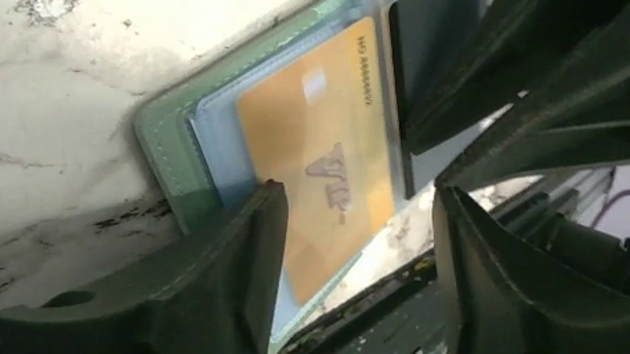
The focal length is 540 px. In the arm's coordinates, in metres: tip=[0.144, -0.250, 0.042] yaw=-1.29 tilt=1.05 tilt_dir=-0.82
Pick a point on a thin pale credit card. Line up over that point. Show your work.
Thin pale credit card: pixel (312, 120)
Where the gripper would land: (297, 174)
Error right in the image ≈ 0.008 m
Error up in the image ≈ 0.014 m
Image right, in the arm's axes = (cos(yaw), sin(yaw)) = (cos(-1.29), sin(-1.29)) = (0.277, -0.961)
Image up, in the arm's axes = (-sin(yaw), cos(yaw)) = (0.961, 0.277)
Move = error right × image right + error up × image up = 0.008 × (0.277, -0.961) + 0.014 × (0.961, 0.277) = (0.016, -0.004) m
Target = tip + move = (0.144, -0.250) + (0.016, -0.004) = (0.160, -0.254) m
Length of the move = √(0.016² + (-0.004)²) = 0.016 m
Lined up before the move (within 0.02 m)? 0.016 < 0.02, so yes
